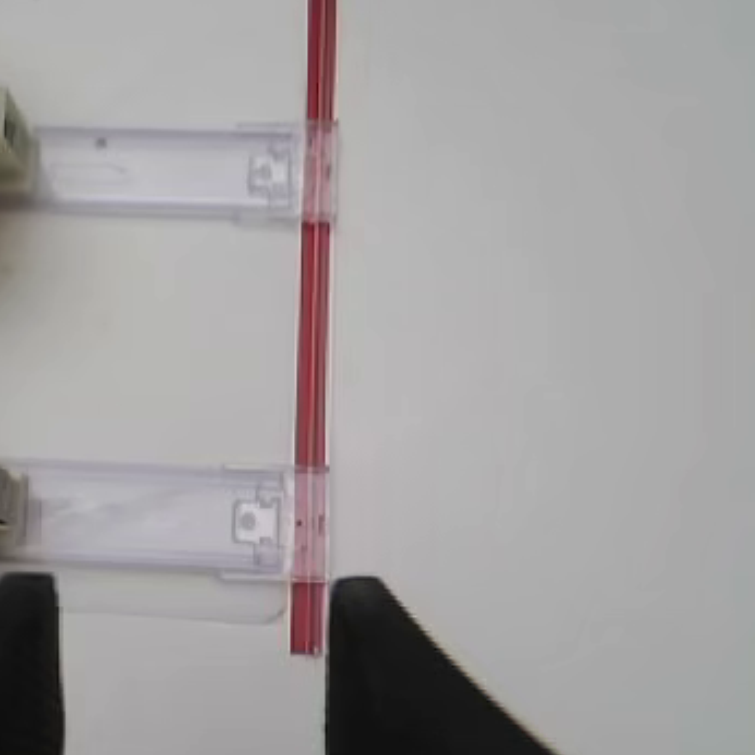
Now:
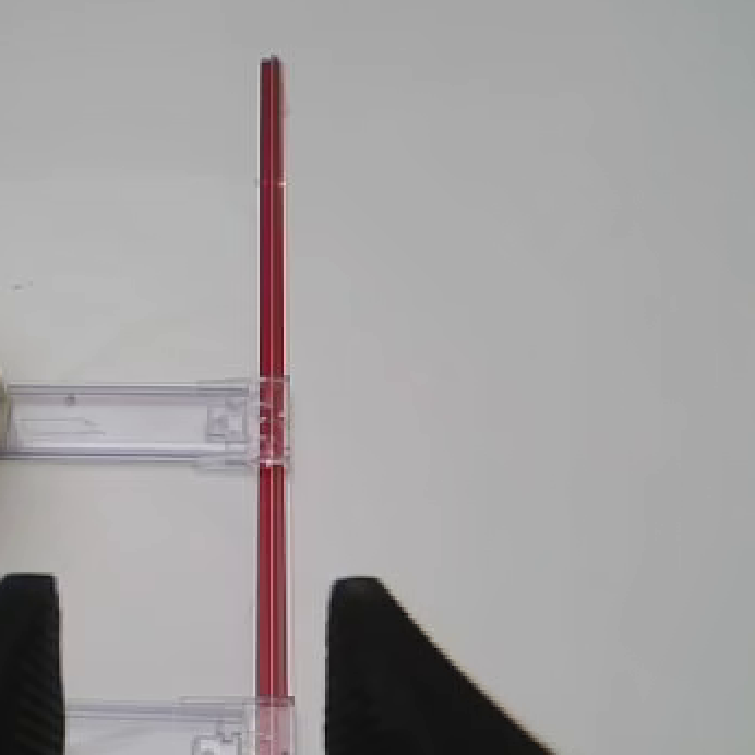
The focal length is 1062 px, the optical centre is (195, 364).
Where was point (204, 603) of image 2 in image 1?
[243, 368]
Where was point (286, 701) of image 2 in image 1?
[323, 469]
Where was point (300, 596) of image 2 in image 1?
[341, 361]
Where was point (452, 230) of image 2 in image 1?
out of view
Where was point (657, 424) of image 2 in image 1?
[732, 175]
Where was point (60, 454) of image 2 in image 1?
[92, 206]
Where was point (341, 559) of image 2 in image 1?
[383, 324]
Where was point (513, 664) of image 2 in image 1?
[549, 433]
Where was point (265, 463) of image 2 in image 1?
[309, 220]
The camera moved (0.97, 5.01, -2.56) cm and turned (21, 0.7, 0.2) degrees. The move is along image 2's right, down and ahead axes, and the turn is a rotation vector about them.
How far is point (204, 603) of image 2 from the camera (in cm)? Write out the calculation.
Same point in image 1: (243, 368)
Lens distortion: small
With the camera's turn undone = (243, 368) rotated by (-21, -0.7, -0.2) degrees = (234, 776)
Parallax in y = 776 − 603 = 173 px
Pixels from centre = 776 − 364 = 412 px
Depth = (focal length × move down − pixels from centre × move ahead) / parallax = (1062 × 5.01 − 412 × (-2.56)) / 173 = (5320.62 − (-1054.72)) / 173 = 6375.34 / 173 = 36.9 cm
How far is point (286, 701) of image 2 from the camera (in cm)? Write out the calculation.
Same point in image 1: (323, 469)
Lens distortion: small
With the camera's turn undone = (323, 469) rotated by (-21, -0.7, -0.2) degrees = (325, 896)
Parallax in y = 896 − 701 = 195 px
Pixels from centre = 896 − 364 = 532 px
Depth = (focal length × move down − pixels from centre × move ahead) / parallax = (1062 × 5.01 − 532 × (-2.56)) / 195 = (5320.62 − (-1361.92)) / 195 = 6682.54 / 195 = 34.3 cm
